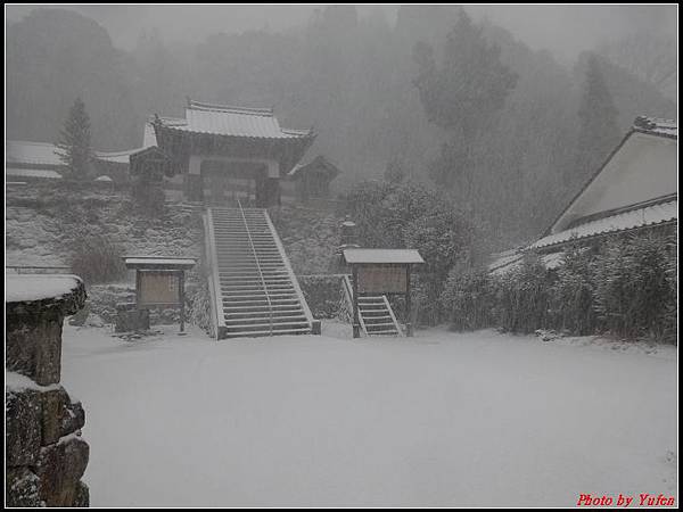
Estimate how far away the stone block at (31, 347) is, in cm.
184.1
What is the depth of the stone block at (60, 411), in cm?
186.6
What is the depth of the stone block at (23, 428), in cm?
174.9
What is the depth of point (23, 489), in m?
1.750
